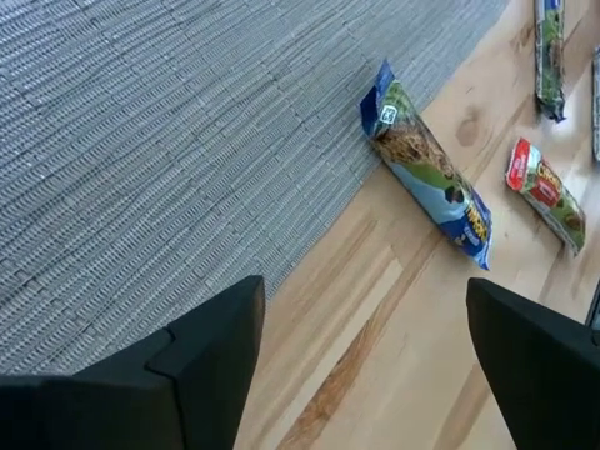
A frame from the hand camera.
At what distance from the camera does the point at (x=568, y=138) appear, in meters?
0.353

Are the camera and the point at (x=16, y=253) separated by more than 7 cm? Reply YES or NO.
YES

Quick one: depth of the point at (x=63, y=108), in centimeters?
12.4

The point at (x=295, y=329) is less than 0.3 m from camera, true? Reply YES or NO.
YES

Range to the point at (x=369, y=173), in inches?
7.9

